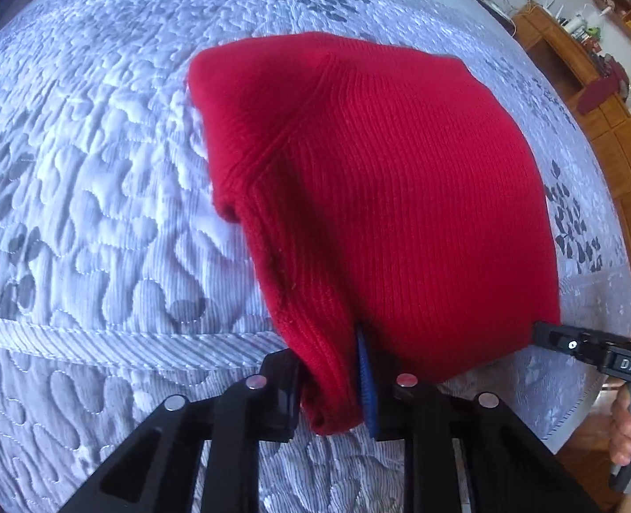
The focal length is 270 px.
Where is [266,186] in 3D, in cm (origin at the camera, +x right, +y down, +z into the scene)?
(-1.7, -2.4, 9.2)

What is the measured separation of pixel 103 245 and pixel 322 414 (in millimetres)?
125

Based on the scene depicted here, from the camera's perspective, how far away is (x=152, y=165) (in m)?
0.123

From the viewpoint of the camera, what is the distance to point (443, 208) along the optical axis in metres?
0.124

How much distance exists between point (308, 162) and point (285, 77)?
5.4 centimetres

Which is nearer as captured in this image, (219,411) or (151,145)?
(219,411)

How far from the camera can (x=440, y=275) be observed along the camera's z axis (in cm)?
11.9

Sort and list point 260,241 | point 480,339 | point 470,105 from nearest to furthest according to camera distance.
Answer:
1. point 260,241
2. point 480,339
3. point 470,105

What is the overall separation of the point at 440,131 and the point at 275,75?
9.5 cm

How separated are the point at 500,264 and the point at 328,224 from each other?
100 millimetres

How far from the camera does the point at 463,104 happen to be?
14.4 centimetres

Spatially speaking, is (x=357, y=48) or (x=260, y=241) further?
(x=357, y=48)

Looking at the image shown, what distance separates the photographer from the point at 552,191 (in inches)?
8.72

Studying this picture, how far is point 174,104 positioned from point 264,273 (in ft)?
0.445

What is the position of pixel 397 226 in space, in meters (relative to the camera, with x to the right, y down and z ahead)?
(0.037, -0.014, 0.118)

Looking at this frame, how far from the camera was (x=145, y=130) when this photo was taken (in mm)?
127

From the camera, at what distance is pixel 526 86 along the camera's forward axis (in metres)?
0.320

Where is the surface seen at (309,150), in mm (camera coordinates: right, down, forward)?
(-3, -44, 107)

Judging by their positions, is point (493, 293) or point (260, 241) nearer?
point (260, 241)

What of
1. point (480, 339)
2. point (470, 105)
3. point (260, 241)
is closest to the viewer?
point (260, 241)

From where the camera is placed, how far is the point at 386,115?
0.127 m

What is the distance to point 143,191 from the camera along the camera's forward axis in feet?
0.389

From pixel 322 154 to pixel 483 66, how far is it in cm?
38.9
